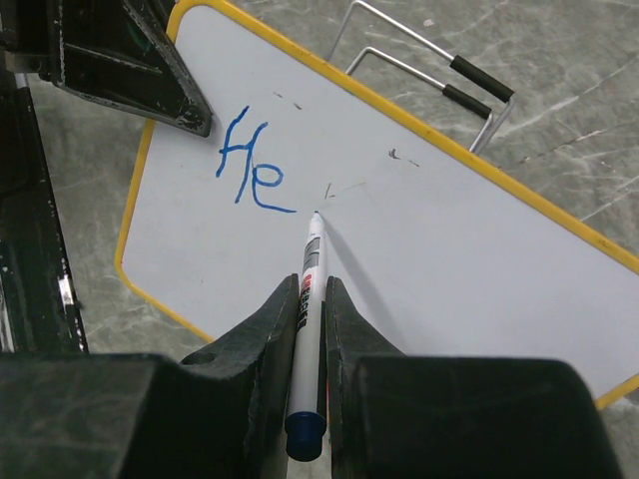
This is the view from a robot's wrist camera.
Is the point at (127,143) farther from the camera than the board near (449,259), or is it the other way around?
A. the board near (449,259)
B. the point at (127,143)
B
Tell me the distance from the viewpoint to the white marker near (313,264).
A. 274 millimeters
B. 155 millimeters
B
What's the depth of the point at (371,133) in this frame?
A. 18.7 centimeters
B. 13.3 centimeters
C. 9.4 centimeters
A
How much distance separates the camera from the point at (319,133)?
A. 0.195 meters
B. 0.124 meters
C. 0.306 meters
A
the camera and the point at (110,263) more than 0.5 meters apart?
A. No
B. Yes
A
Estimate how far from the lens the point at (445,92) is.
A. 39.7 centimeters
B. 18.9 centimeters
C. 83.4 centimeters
A
